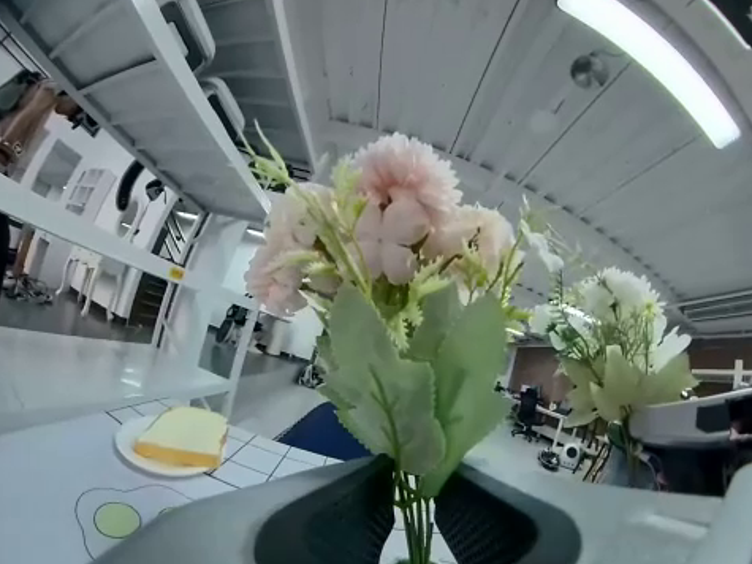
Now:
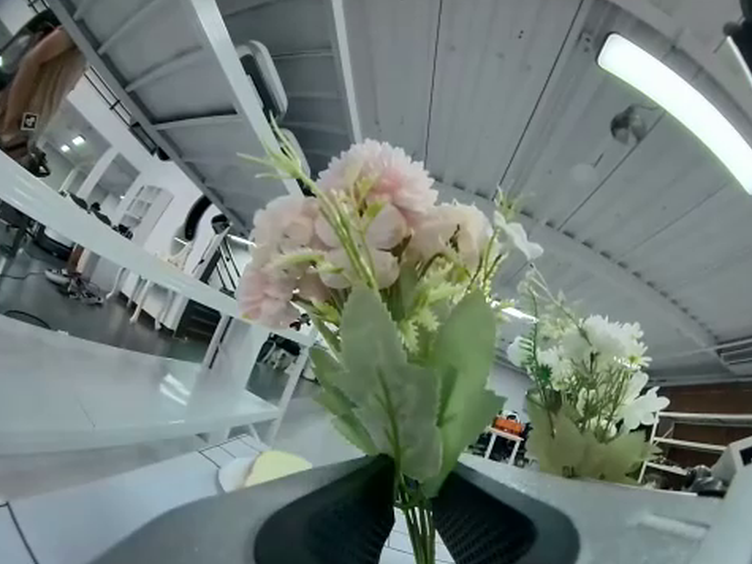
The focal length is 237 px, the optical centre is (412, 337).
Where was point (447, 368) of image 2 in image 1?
moved
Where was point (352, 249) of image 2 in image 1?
moved
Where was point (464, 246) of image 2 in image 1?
moved
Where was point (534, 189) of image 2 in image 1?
[493, 140]
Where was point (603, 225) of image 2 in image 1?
[565, 179]
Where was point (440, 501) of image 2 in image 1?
on the gripper
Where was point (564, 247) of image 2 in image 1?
[525, 202]
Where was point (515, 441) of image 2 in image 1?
hidden
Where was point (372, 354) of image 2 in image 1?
moved
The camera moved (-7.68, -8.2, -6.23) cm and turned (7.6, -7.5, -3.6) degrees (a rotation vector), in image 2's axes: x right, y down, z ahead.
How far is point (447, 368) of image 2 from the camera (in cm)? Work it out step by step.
Match in image 1: it moved, so can't triangulate
Estimated depth ~ 8.7 cm
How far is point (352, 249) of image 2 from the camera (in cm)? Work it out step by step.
Match in image 1: it moved, so can't triangulate
Estimated depth ~ 10.1 cm
